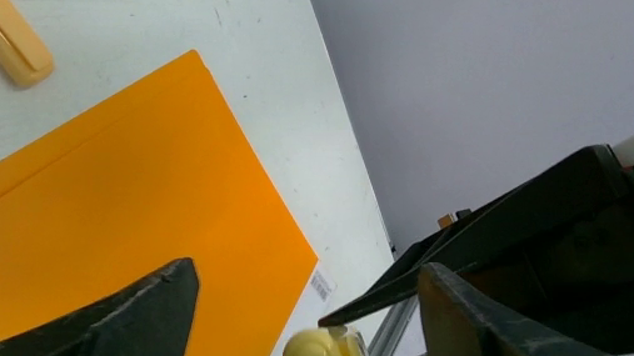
1. Are my jaws positioned on the right of the folder at pixel (153,180)?
Yes.
2. Moving the gripper 200 mm ahead, are its fingertips carried past the folder at pixel (153,180)?
Yes.
